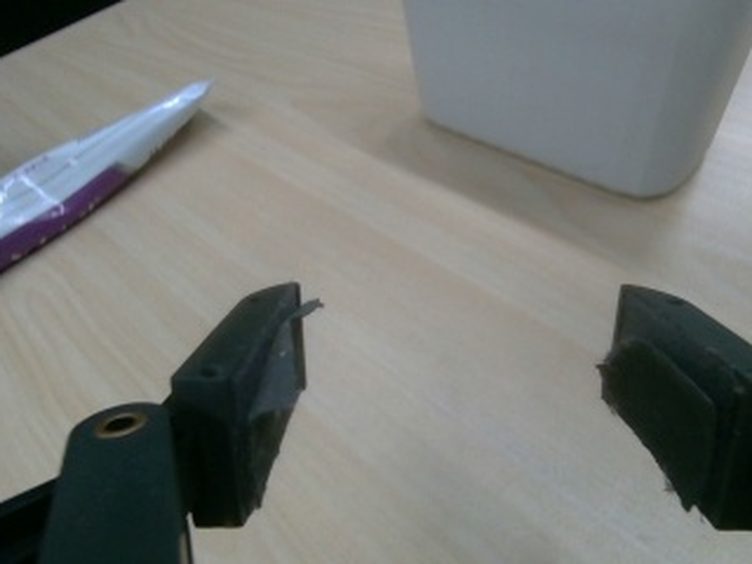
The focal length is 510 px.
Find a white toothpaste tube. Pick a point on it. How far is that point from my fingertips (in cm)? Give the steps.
Where the fingertips would meet: pixel (450, 311), depth ≈ 11.2 cm
White toothpaste tube: pixel (1, 224), depth ≈ 24.4 cm
Ahead = object depth − fingertip depth = 24.4 − 11.2 = 13.2 cm
Right of the fingertips ≈ -20.6 cm
Down from the fingertips ≈ -3.4 cm
Straight-line distance = √(ahead² + right² + down²) = √(13.2² + (-20.6)² + (-3.4)²) = 24.7 cm
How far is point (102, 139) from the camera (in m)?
0.268
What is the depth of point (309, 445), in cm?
17.5
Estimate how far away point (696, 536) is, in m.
0.143
